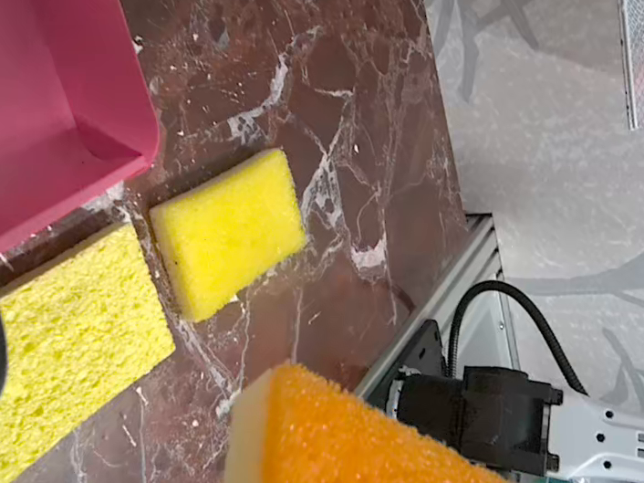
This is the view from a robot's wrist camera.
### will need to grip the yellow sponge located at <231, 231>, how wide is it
6.9 cm

